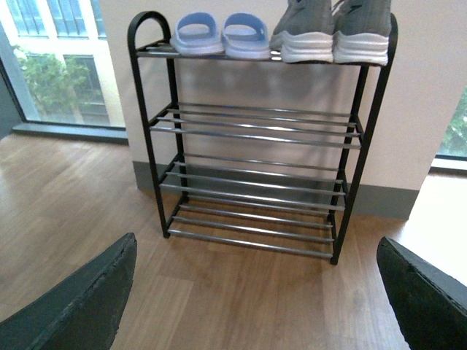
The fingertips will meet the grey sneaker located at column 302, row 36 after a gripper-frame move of 10 cm to the right, 4 cm up and 44 cm forward.
